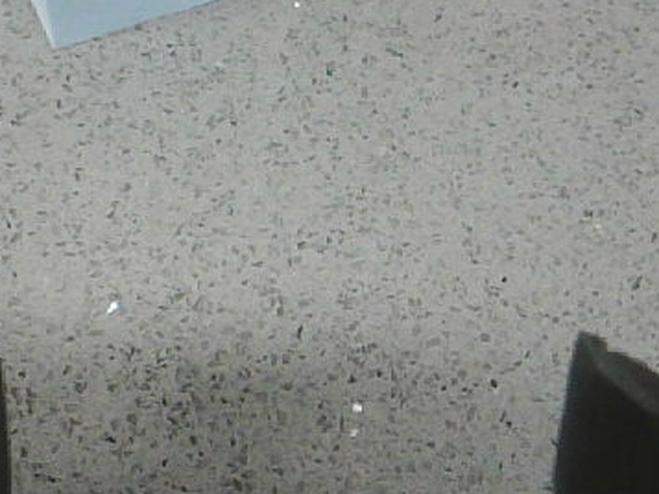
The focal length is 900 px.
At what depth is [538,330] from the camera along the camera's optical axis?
0.274m

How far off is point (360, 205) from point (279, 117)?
39 mm

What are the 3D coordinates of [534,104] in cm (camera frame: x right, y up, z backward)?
(6.8, 4.8, -30.4)

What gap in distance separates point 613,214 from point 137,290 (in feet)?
0.495

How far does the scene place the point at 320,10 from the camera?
306 mm

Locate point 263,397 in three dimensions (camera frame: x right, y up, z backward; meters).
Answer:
(-0.019, -0.042, -0.253)

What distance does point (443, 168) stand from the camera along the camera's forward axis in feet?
0.951

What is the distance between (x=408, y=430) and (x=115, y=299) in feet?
0.296

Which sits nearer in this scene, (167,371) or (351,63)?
(167,371)

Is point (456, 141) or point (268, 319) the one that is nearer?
point (268, 319)

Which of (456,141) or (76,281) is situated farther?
(456,141)

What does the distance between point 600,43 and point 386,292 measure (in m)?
0.124

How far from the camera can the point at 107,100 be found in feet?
0.918

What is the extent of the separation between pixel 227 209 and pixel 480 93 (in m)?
0.095

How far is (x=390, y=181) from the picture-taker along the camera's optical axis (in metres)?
0.285

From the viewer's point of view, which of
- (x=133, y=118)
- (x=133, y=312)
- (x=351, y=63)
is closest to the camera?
(x=133, y=312)

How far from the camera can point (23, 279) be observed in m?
0.254

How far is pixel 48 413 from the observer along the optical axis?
0.242 metres

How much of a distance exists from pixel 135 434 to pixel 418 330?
8.5 centimetres

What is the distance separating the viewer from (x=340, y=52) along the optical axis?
0.300 metres

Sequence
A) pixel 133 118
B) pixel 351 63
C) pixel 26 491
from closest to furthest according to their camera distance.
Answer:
pixel 26 491, pixel 133 118, pixel 351 63

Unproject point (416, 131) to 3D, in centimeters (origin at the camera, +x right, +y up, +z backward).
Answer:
(2.8, 3.7, -29.3)

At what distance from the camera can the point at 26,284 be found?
25.4 cm
